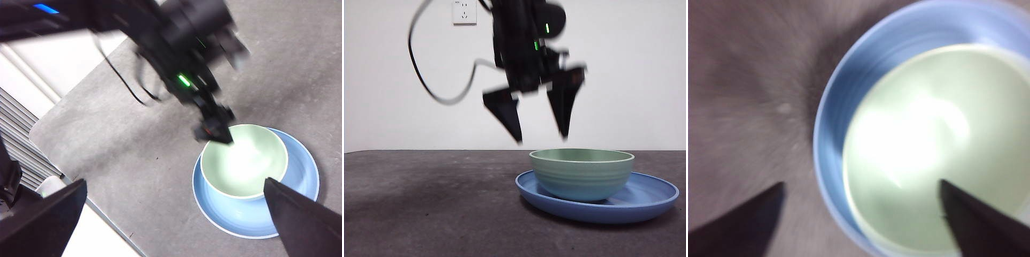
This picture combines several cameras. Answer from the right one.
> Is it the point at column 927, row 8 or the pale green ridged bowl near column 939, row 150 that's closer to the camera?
The point at column 927, row 8, it seems.
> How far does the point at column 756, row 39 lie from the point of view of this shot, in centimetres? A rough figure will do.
That's 18 cm.
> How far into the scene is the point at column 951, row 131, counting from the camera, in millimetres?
195 mm or so.
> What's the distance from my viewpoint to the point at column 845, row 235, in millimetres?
215 mm, roughly.
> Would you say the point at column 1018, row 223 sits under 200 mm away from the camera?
Yes
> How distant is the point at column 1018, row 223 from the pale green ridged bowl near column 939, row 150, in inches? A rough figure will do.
Close to 5 in.
